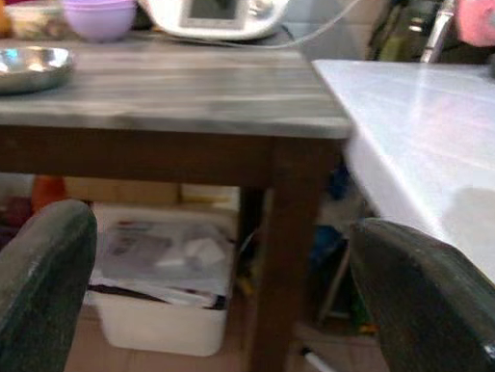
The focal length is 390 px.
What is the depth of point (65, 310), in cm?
7.8
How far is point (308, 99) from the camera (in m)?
0.458
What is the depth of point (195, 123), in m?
0.406
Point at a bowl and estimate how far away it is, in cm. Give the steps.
Location: (109, 30)
Edge pixels: (70, 24), (132, 23)
Span in pixels = √((132 - 70)² + (24 - 23)²) = 62 px
Physical span ≈ 12.0 cm
Depth = focal length · physical span / span in pixels = 390 · 12.0 / 62 = 75.5 cm
